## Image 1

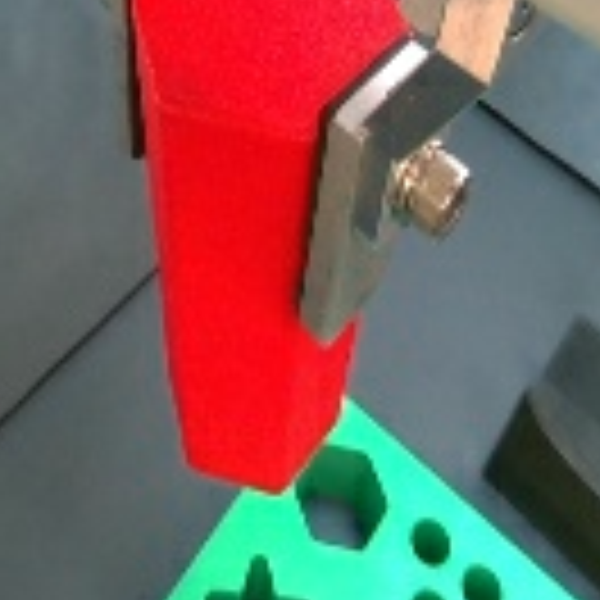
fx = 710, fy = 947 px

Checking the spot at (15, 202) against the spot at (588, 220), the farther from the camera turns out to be the spot at (588, 220).
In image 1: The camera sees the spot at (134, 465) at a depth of 17.8 inches.
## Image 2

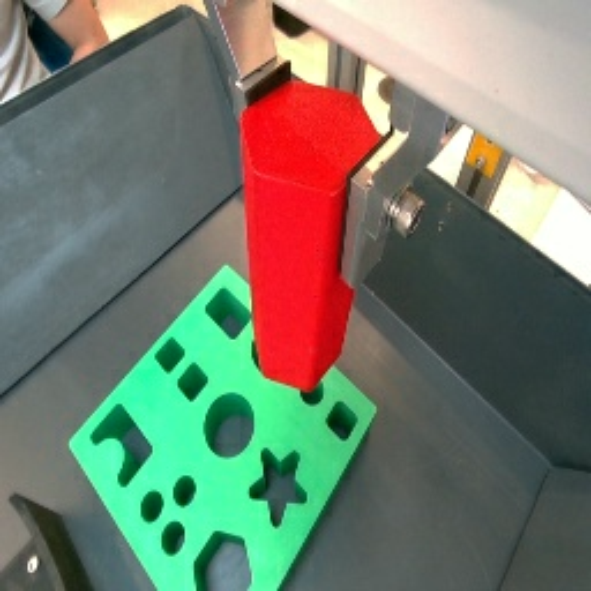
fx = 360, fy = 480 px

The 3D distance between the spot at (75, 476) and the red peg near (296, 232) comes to 16.0 inches.
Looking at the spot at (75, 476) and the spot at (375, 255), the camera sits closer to the spot at (375, 255).
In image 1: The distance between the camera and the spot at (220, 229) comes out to 5.0 inches.
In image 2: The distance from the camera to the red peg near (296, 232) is 4.8 inches.
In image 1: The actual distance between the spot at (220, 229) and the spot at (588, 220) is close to 21.4 inches.
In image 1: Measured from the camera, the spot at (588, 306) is 22.3 inches away.
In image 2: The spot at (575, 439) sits 14.4 inches from the camera.
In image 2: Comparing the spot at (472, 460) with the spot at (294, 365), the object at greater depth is the spot at (472, 460).
